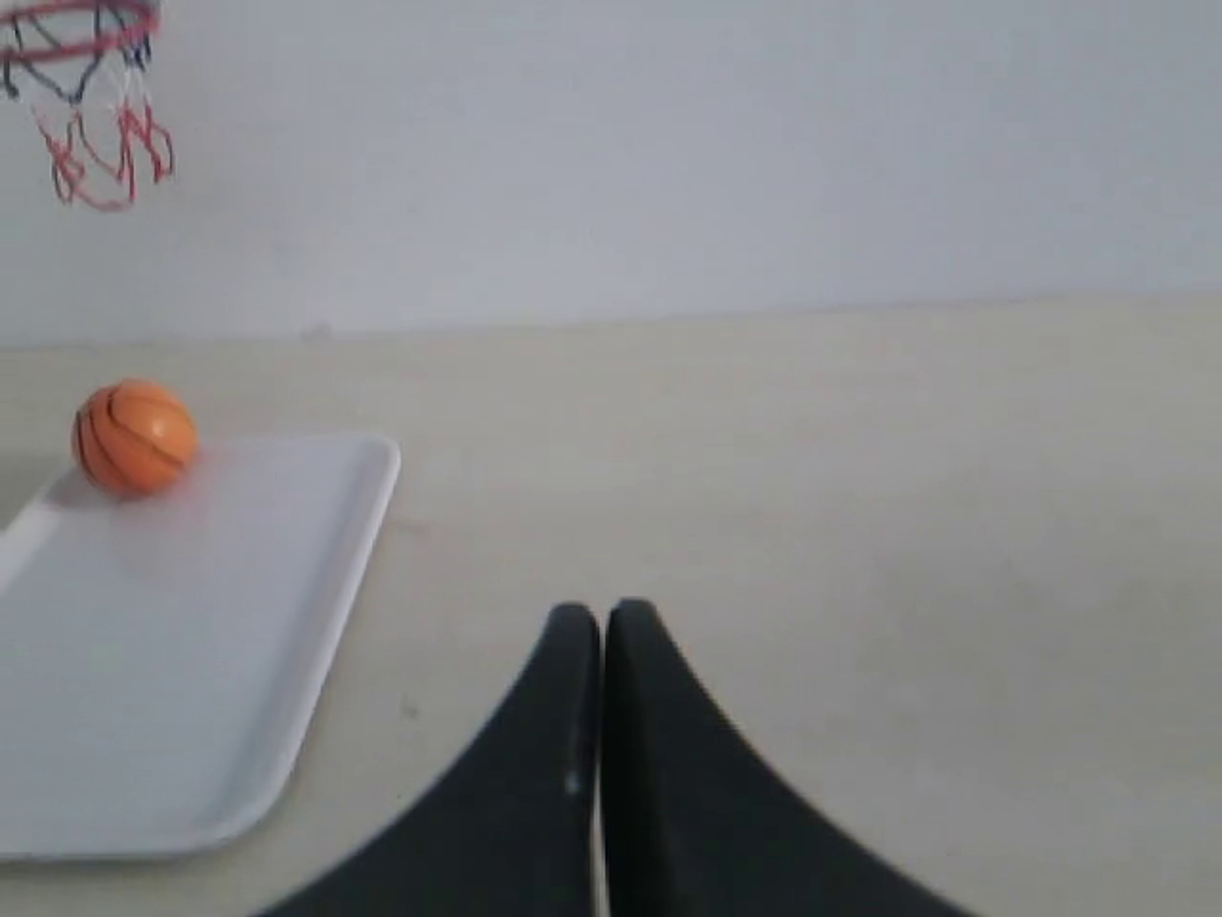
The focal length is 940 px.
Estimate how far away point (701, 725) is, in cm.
8.8
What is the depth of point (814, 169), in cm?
62.9
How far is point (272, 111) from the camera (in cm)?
61.5
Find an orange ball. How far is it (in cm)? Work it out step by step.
Pixel: (134, 430)
Opposite edges: (135, 381), (135, 495)
Apparent size = 495 - 381 = 114 px
True size ≈ 6.1 cm
Depth = focal length * true size / apparent size = 940 * 6.1 / 114 = 50.3 cm
